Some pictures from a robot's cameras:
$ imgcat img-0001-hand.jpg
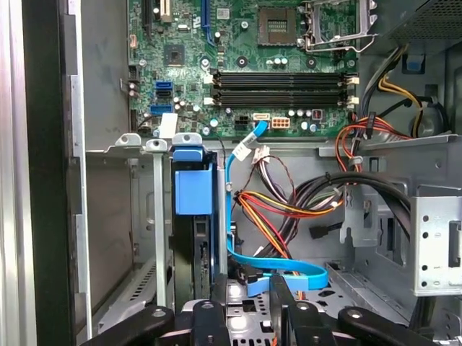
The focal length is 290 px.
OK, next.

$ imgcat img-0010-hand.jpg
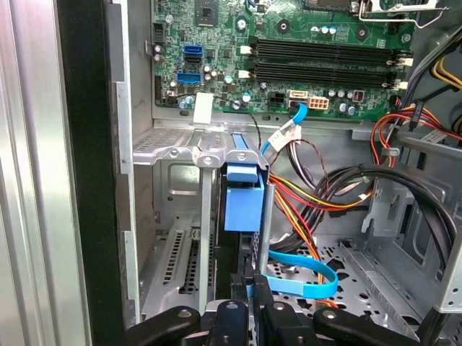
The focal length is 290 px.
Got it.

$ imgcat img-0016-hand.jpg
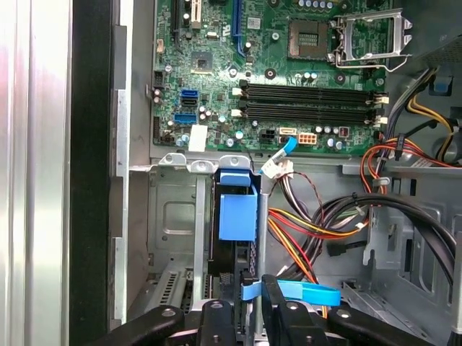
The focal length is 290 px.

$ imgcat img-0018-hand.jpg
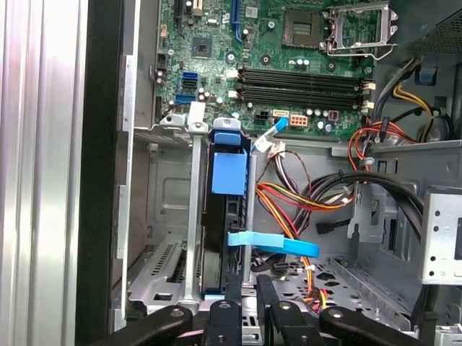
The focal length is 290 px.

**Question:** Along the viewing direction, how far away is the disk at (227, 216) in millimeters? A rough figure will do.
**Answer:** roughly 187mm

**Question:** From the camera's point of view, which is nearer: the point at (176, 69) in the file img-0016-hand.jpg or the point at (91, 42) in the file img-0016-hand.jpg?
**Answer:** the point at (91, 42) in the file img-0016-hand.jpg

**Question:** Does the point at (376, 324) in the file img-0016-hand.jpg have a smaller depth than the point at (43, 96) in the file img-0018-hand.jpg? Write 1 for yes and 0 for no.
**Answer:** 1

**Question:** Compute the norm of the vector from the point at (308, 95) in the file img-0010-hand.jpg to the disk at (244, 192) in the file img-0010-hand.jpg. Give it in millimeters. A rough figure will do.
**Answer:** roughly 164mm

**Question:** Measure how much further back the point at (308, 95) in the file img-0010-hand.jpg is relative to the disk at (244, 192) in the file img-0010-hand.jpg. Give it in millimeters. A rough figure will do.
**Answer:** roughly 120mm

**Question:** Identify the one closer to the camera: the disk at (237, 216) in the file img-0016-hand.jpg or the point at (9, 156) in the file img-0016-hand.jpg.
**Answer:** the disk at (237, 216) in the file img-0016-hand.jpg

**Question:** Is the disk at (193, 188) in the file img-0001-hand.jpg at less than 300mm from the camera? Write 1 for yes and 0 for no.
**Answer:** 1

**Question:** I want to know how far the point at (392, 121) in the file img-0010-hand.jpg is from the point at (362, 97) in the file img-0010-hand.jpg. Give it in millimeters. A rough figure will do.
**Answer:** roughly 40mm

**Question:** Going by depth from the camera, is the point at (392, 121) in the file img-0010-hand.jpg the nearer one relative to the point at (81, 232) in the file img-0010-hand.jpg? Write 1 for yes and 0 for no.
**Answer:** 0

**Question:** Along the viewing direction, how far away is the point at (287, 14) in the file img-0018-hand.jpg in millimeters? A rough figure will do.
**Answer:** roughly 318mm

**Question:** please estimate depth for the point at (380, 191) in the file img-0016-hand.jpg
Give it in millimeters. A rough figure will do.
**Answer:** roughly 291mm

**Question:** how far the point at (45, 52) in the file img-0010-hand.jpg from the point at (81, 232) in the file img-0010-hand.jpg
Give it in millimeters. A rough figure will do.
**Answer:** roughly 85mm

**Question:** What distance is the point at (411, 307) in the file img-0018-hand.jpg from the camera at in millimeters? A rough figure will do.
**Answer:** roughly 239mm

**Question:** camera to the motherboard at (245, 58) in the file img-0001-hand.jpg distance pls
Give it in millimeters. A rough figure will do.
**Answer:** roughly 302mm

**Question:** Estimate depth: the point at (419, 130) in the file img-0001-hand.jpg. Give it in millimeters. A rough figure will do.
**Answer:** roughly 323mm

